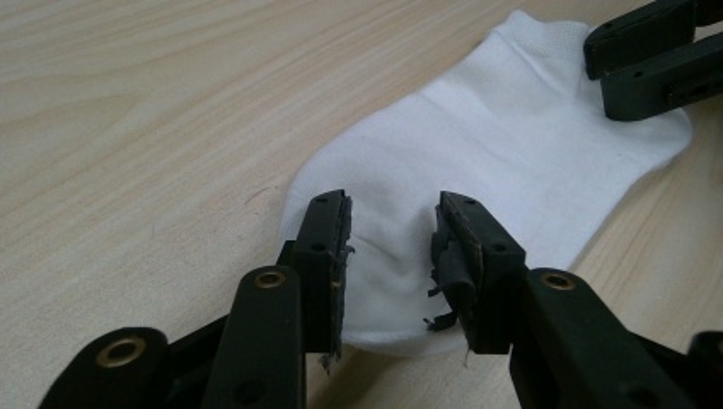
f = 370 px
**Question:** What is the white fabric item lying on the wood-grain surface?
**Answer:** A sock.

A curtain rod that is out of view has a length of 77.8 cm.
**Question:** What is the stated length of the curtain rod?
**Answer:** The curtain rod is stated to be 77.8 cm long.

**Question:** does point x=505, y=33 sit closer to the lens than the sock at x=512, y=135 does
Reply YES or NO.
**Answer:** NO

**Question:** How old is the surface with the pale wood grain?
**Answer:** The photo cannot show its age.

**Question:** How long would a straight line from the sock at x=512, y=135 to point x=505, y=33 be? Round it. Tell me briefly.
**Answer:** 0.06 m

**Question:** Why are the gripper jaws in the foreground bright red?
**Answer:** They are black, not red.

